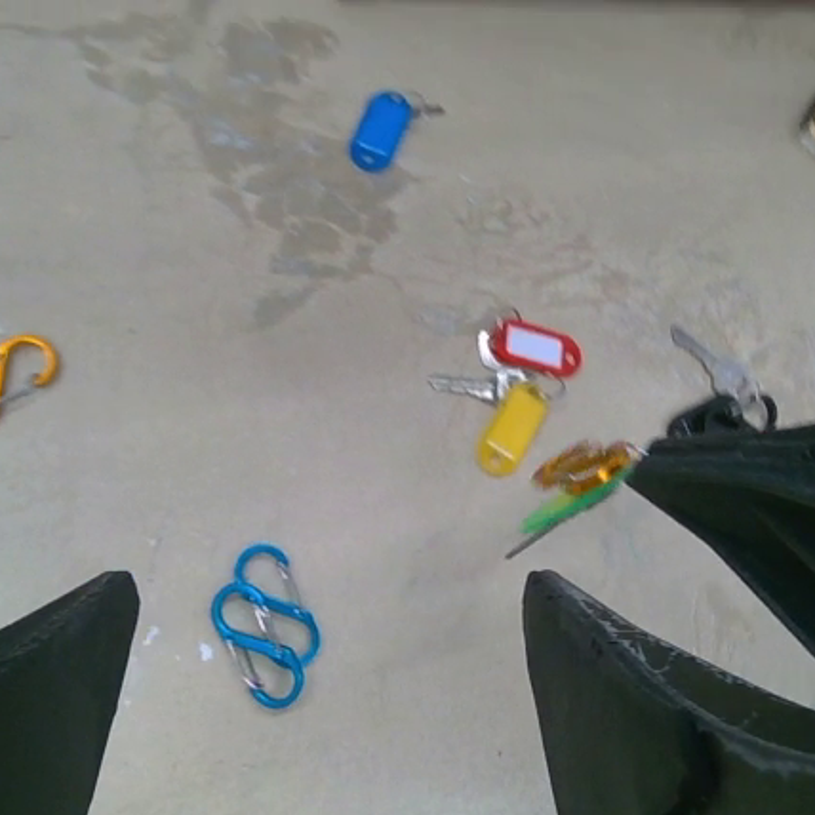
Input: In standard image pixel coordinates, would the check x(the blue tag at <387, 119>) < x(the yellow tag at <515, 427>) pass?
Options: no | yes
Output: yes
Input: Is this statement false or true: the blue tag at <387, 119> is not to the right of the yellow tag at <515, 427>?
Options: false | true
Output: true
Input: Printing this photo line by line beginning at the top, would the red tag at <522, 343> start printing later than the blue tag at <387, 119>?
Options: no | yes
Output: yes
